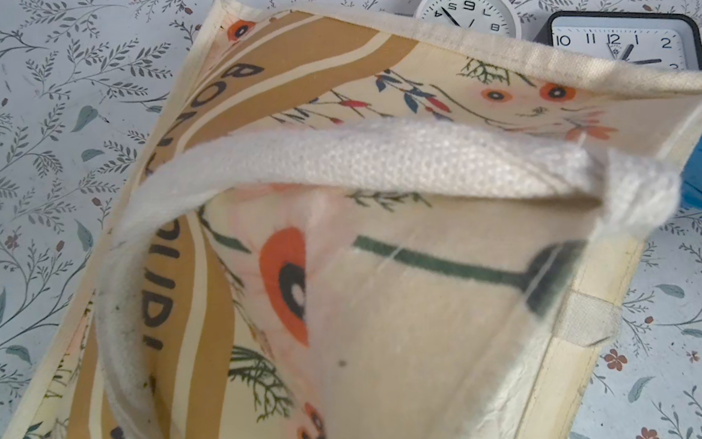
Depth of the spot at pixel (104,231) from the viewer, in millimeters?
Looks like 375 millimeters.

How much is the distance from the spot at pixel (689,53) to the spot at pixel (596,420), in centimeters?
Just about 35.1 centimeters.

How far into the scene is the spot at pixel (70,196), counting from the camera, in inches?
Estimated at 15.5 inches.

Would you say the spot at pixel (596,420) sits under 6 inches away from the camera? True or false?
False.

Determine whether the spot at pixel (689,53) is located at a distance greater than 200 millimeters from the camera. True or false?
True.

